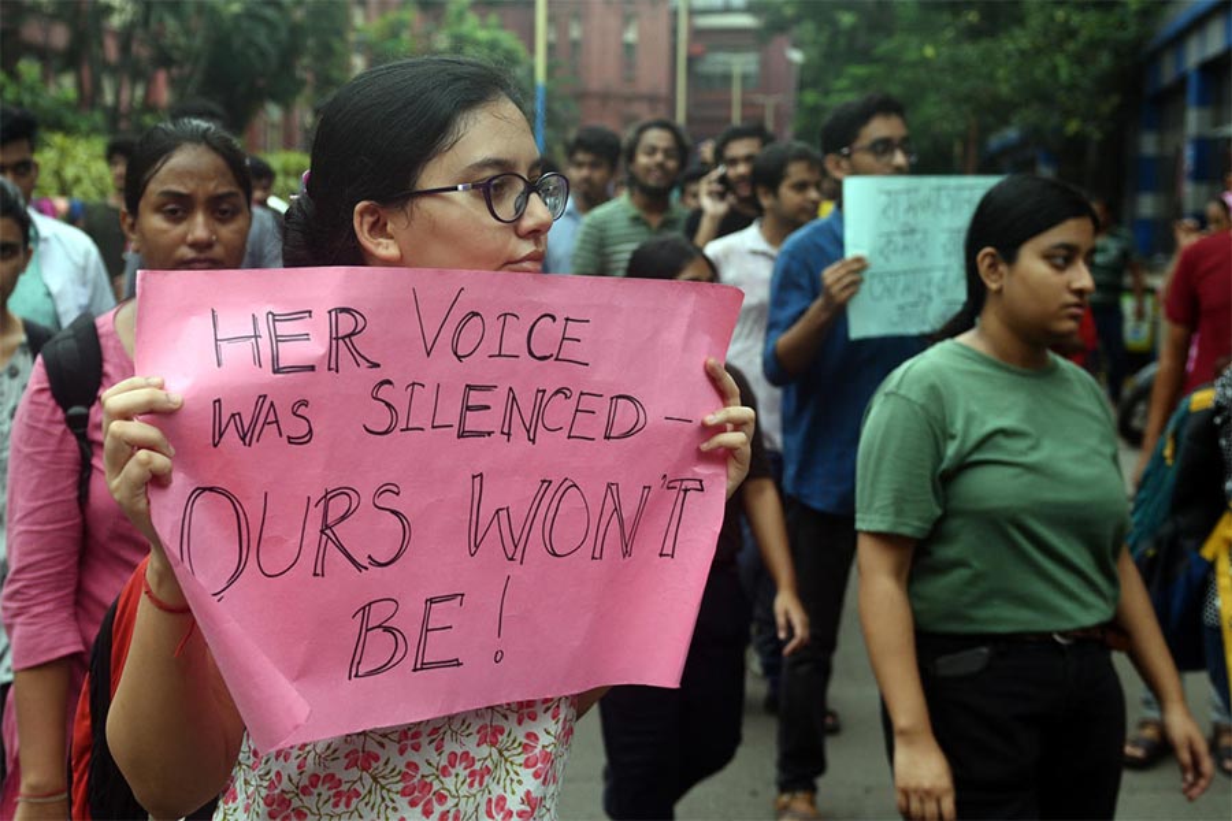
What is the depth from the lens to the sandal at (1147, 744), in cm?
523.8
